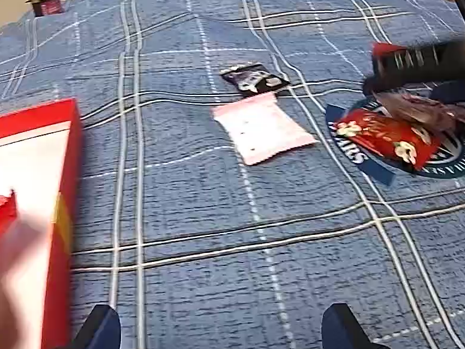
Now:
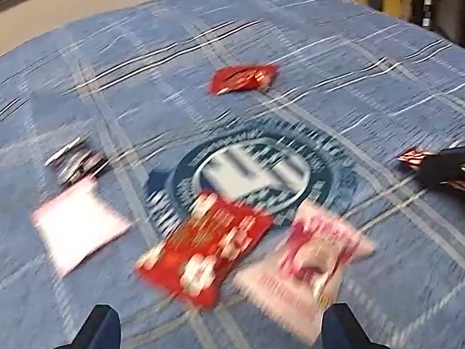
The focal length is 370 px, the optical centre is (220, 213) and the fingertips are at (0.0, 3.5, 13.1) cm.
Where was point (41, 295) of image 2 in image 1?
[220, 179]
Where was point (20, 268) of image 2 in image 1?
[196, 152]
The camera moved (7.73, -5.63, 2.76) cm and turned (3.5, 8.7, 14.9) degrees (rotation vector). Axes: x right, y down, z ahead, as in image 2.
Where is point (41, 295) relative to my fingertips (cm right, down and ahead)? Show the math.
In image 1: (220, 179)
Lens distortion: too large to triangulate
Depth ~ 21.9 cm
Right of the camera ~ -11.8 cm
Down from the camera ~ 5.4 cm
From the fingertips = (right, down, depth) - fingertips = (-11.8, 5.4, 21.9) - (0.0, 3.5, 13.1) = (-11.8, 1.9, 8.8) cm
Is that point where the fingertips would close? no
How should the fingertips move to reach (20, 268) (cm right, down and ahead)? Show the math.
In image 1: (196, 152)
Lens distortion: too large to triangulate
Depth ~ 23.7 cm
Right of the camera ~ -14.4 cm
Down from the camera ~ 3.9 cm
From the fingertips = (right, down, depth) - fingertips = (-14.4, 3.9, 23.7) - (0.0, 3.5, 13.1) = (-14.4, 0.4, 10.6) cm
Is that point where the fingertips would close? no
